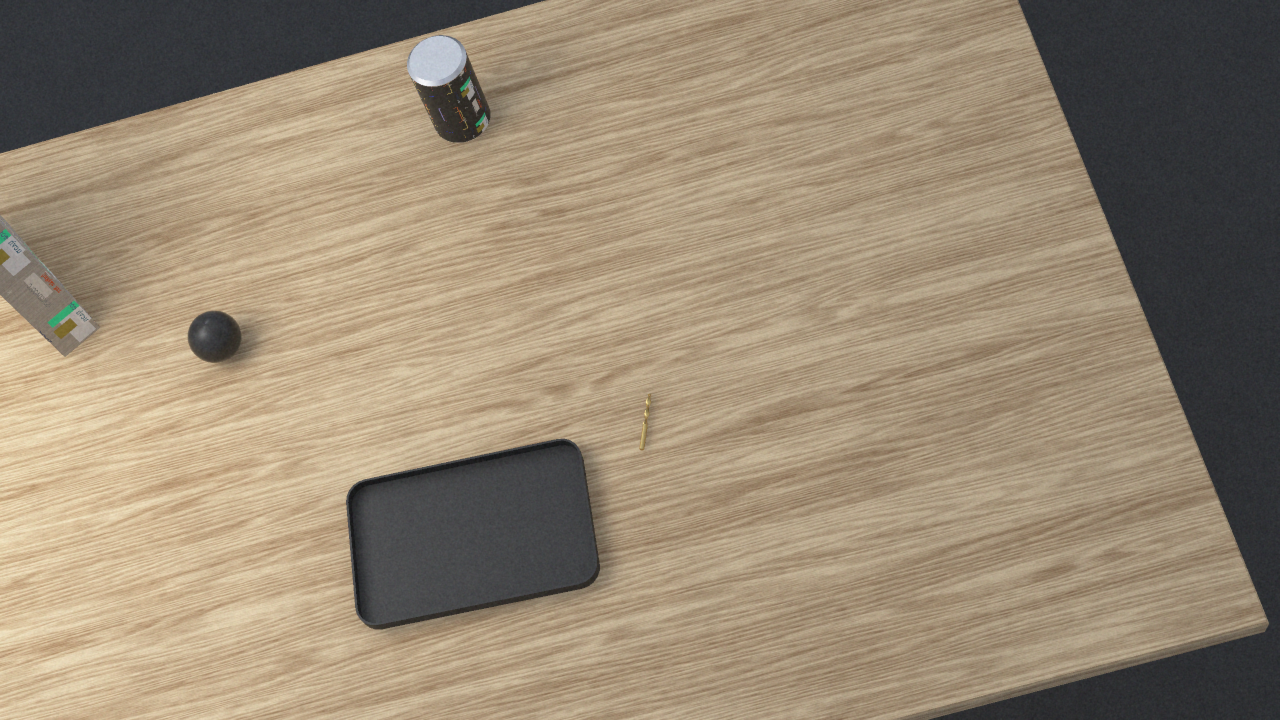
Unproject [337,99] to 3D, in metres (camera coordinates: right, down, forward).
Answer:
(-0.351, -0.302, 2.054)

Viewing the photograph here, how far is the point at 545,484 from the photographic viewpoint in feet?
5.910

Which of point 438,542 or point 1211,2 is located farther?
point 1211,2

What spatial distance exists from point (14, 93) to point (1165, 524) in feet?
6.927

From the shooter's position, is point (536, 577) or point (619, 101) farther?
point (619, 101)

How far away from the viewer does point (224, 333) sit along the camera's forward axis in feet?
6.184

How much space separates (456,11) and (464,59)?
1.046 meters

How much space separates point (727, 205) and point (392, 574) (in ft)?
1.740

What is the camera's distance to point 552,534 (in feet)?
5.830

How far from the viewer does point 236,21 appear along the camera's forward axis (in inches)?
117.09

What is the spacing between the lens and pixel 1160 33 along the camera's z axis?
8.811 feet

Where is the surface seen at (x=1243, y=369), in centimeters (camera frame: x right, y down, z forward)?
(83.0, 1.3, 243.6)

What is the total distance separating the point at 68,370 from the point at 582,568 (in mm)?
636

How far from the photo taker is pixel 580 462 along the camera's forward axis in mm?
1793

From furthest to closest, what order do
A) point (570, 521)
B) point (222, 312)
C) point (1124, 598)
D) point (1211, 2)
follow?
1. point (1211, 2)
2. point (222, 312)
3. point (570, 521)
4. point (1124, 598)

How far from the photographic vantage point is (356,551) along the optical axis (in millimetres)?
1802

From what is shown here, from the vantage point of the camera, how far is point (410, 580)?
1.779 metres
